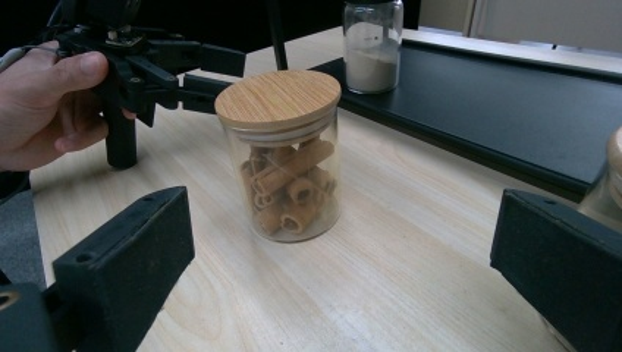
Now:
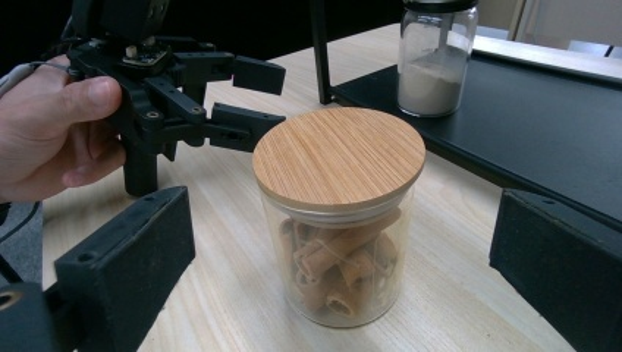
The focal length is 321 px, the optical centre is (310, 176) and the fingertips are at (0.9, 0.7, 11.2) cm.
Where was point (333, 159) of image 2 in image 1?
[274, 99]
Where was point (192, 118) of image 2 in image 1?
[168, 84]
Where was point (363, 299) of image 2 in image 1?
[308, 216]
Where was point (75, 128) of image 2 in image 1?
[63, 104]
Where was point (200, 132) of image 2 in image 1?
[174, 96]
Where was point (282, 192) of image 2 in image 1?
[235, 118]
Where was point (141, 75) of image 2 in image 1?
[122, 54]
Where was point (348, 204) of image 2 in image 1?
[281, 121]
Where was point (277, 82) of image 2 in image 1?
[239, 66]
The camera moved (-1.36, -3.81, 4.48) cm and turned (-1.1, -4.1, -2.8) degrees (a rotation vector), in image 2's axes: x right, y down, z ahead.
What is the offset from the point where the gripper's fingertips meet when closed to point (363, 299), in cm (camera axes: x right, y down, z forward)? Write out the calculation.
In image 1: (308, 216)
Lens distortion: small
Without the rotation = (308, 216) rotated by (1.1, 4.1, 2.8) degrees = (329, 210)
Parallax in y = 210 − 299 = -89 px
Pixels from centre = 210 − 176 = 34 px
Depth = (focal length × move down − pixels from centre × move ahead) ÷ parallax = (321 × (-3.81) − 34 × 4.48) ÷ (-89) = (-1223.01 − 152.32) ÷ (-89) = -1375.33 ÷ (-89) = 15.5 cm
Right of the camera = (x − centre x) × depth ÷ focal length = (363 − 310) × 15.5 ÷ 321 = 2.6 cm
Down from the camera = (y − centre y) × depth ÷ focal length = (299 − 176) × 15.5 ÷ 321 = 5.9 cm
From the fingertips = (right, down, depth) − fingertips = (2.6, 5.9, 15.5) − (0.9, 0.7, 11.2) = (1.7, 5.2, 4.3) cm
Between the fingers? no
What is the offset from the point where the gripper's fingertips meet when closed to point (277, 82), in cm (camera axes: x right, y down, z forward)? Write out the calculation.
In image 1: (239, 66)
Lens distortion: small, but the point shifts too little to triangulate reliably
Depth by eye ≈ 29.4 cm
Right of the camera = (x − centre x) × depth ÷ focal length = (277 − 310) × 29.4 ÷ 321 = -3.0 cm
Down from the camera = (y − centre y) × depth ÷ focal length = (82 − 176) × 29.4 ÷ 321 = -8.6 cm
From the fingertips = (right, down, depth) − fingertips = (-3.0, -8.6, 29.4) − (0.9, 0.7, 11.2) = (-3.9, -9.3, 18.2) cm
Between the fingers? no
